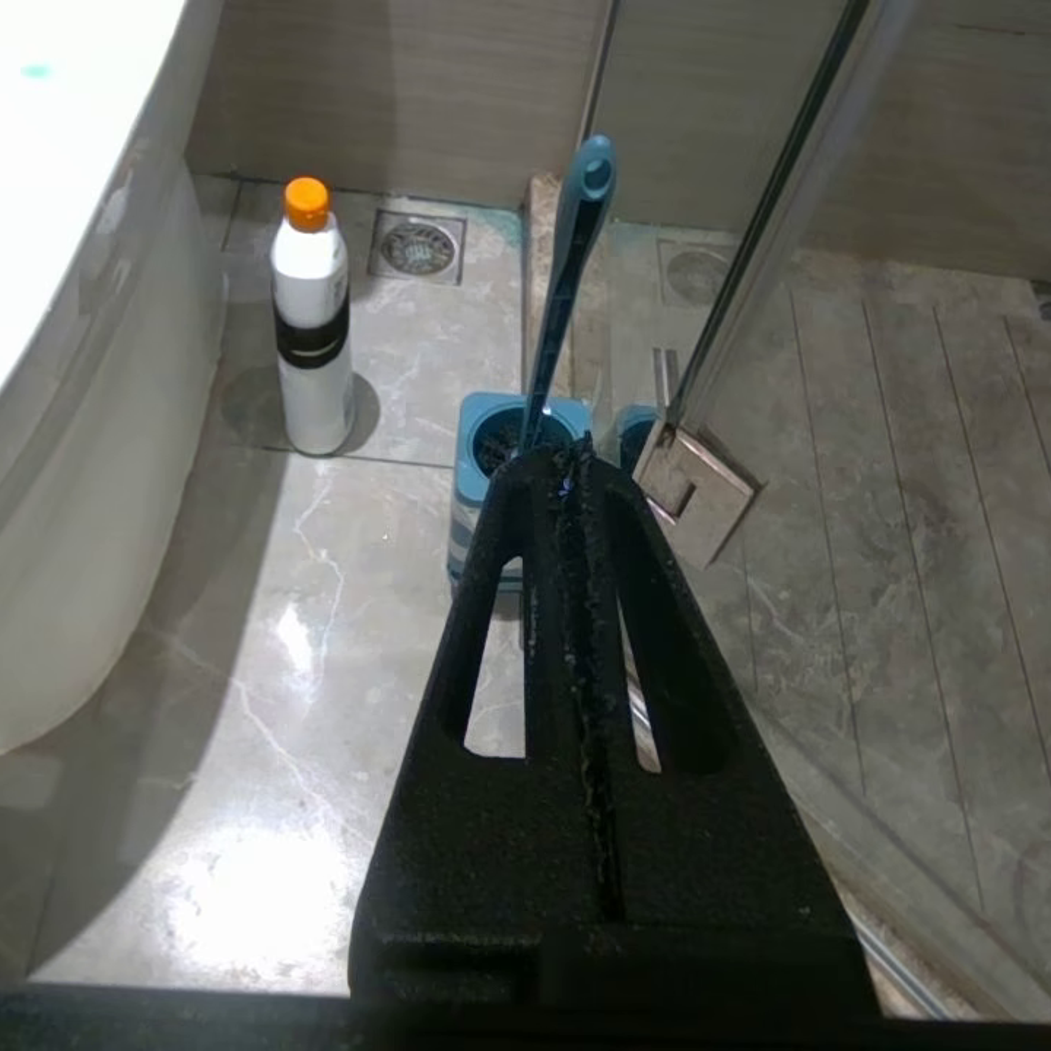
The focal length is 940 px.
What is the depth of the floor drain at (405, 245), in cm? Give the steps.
Physical span ≈ 8.4 cm
Edge pixels: (373, 242), (459, 252)
Span in pixels = √((459 - 373)² + (252 - 242)²) = 87 px
Depth = focal length × physical span / span in pixels = 940 × 8.4 / 87 = 90.8 cm
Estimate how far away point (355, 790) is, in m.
0.664
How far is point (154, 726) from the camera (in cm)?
67.4
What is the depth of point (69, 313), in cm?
41.9
